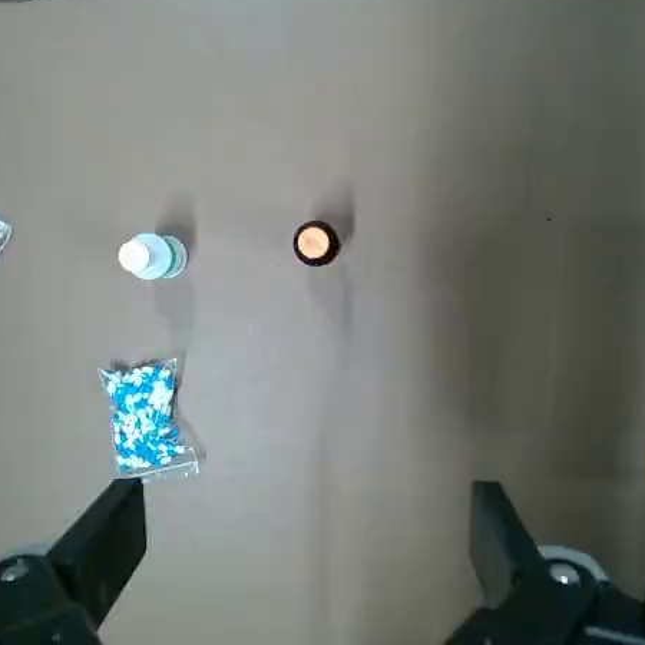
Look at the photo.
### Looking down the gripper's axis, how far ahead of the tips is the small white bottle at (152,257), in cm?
About 38.6 centimeters along the axis.

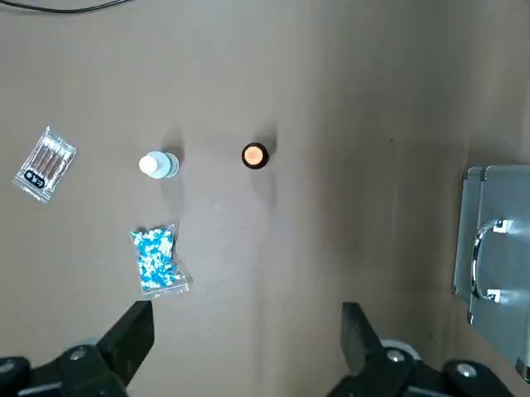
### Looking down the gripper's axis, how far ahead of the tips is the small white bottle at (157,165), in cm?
About 37.5 centimeters along the axis.

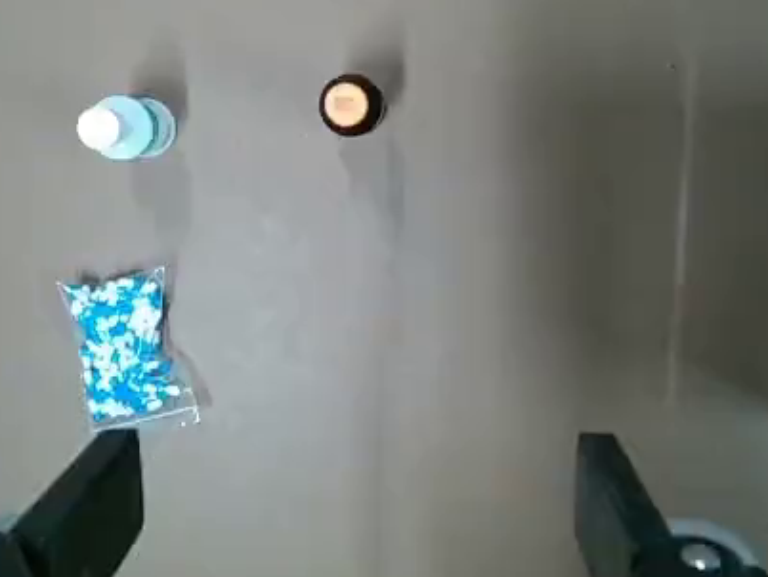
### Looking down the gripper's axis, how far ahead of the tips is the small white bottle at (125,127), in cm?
About 36.8 centimeters along the axis.

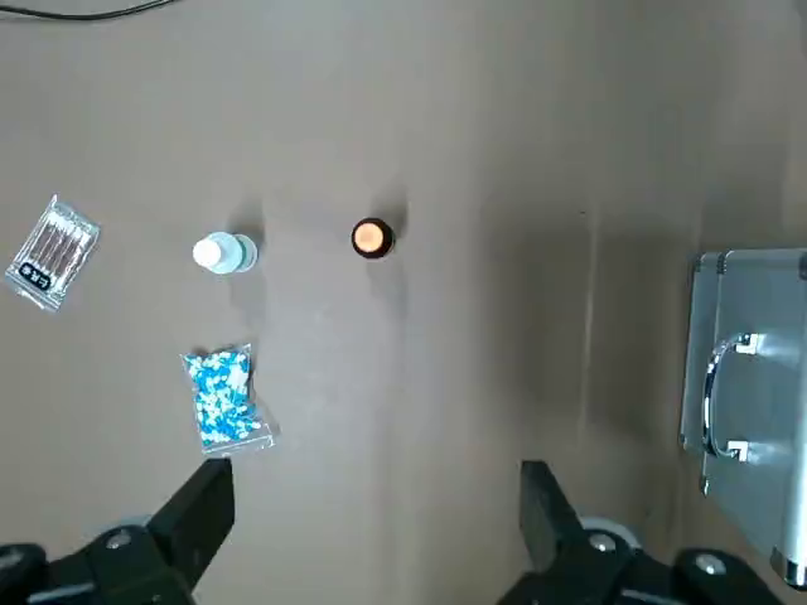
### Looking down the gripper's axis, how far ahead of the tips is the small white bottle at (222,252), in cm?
About 37.0 centimeters along the axis.

